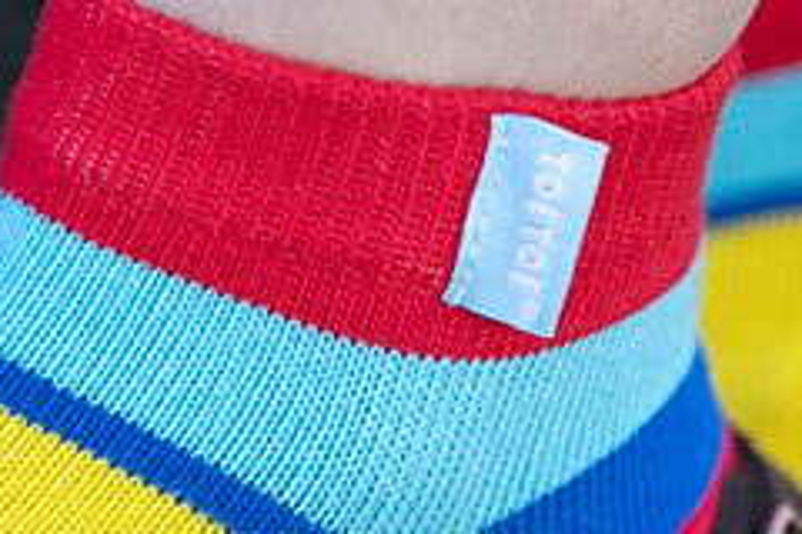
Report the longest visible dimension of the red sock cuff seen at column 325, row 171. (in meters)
0.083 m
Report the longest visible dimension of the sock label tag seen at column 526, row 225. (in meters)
0.024 m
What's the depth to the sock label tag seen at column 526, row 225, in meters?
0.437 m
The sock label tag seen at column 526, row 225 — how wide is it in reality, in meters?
0.014 m
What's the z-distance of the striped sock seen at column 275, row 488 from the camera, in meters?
0.446 m
